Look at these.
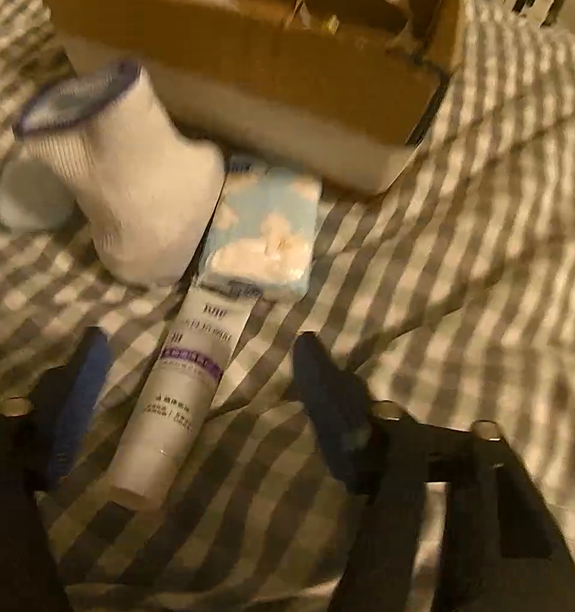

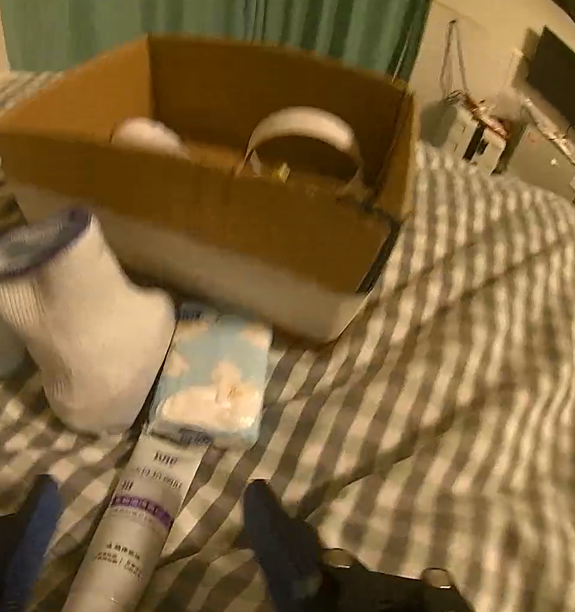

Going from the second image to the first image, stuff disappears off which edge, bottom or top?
Top.
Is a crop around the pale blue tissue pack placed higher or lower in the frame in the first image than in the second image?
Higher.
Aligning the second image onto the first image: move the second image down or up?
Up.
